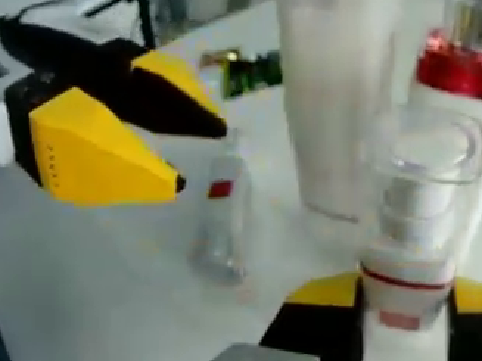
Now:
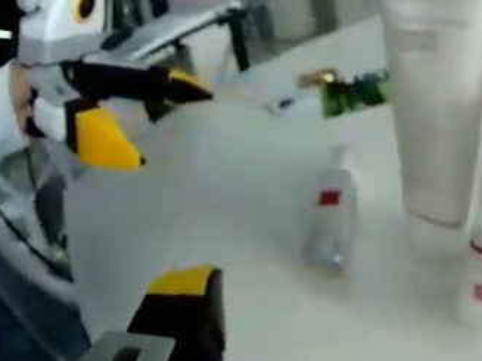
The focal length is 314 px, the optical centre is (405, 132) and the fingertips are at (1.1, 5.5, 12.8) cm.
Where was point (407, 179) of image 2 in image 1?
[302, 164]
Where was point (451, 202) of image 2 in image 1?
[350, 191]
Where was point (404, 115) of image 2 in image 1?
[295, 87]
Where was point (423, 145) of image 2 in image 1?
[317, 123]
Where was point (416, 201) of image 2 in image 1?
[311, 190]
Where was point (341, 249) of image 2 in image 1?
[233, 250]
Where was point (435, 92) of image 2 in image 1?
[331, 58]
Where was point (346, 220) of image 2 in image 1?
[239, 214]
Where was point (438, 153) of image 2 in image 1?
[334, 134]
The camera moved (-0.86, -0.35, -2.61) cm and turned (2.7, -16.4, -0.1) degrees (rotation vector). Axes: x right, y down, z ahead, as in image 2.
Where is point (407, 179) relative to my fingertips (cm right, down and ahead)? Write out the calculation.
In image 1: (302, 164)
Lens distortion: too large to triangulate
Depth by eye ≈ 18.0 cm
Right of the camera = (x - centre x) × depth / focal length = (407 - 405) × 18.0 / 314 = 0.1 cm
Down from the camera = (y - centre y) × depth / focal length = (179 - 132) × 18.0 / 314 = 2.7 cm
From the fingertips = (right, down, depth) - fingertips = (0.1, 2.7, 18.0) - (1.1, 5.5, 12.8) = (-1.0, -2.8, 5.2) cm
Between the fingers? no
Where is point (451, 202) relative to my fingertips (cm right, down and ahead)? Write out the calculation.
In image 1: (350, 191)
Lens distortion: small
Corrected for the turn = (350, 191) rotated by (-2.7, 16.4, 0.1) degrees = (440, 206)
Parallax in x = 440 - 451 = -11 px
Pixels from centre = 440 - 405 = 35 px
Depth = (focal length × move right - pixels from centre × move ahead) / parallax = (314 × (-0.86) - 35 × (-2.61)) / (-11) = (-270.04 - (-91.35)) / (-11) = -178.69 / (-11) = 16.2 cm
Right of the camera = (x - centre x) × depth / focal length = (451 - 405) × 16.2 / 314 = 2.4 cm
Down from the camera = (y - centre y) × depth / focal length = (202 - 132) × 16.2 / 314 = 3.6 cm
From the fingertips = (right, down, depth) - fingertips = (2.4, 3.6, 16.2) - (1.1, 5.5, 12.8) = (1.3, -1.9, 3.4) cm
Between the fingers? no
